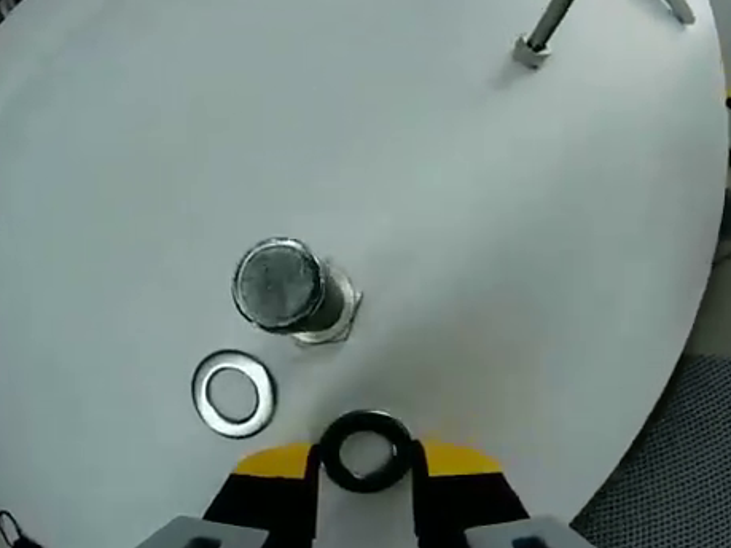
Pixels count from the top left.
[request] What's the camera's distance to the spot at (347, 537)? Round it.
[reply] ~11cm
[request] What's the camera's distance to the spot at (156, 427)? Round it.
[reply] ~12cm
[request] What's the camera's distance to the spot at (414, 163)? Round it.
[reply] ~14cm
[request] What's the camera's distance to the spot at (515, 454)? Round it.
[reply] ~12cm
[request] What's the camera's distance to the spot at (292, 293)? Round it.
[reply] ~6cm
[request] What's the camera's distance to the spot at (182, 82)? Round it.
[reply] ~14cm
